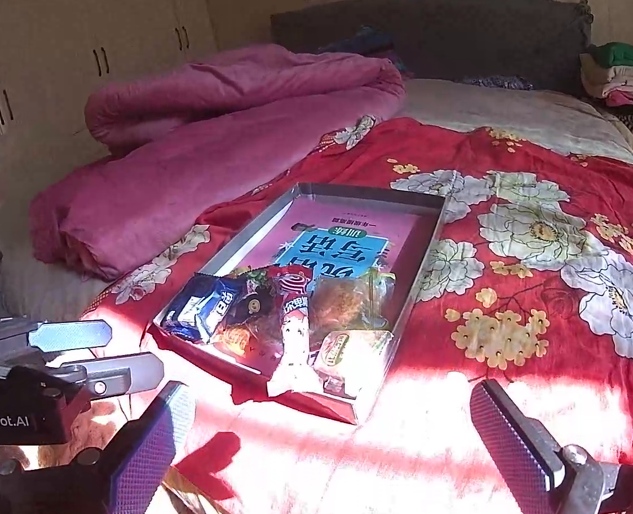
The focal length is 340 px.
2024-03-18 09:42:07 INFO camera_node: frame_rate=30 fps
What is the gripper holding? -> Nothing.
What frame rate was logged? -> The logged frame rate was 30 fps.
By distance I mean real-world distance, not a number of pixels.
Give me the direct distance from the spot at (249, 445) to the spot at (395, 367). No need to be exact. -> 13 cm
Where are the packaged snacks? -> The packaged snacks are in the shallow box on the red floral cover.
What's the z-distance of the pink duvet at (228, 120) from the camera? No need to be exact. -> 74 cm
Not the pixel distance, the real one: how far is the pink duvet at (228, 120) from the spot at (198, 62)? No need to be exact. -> 29 cm
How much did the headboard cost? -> The photo can't show what the headboard cost, so I can't tell.
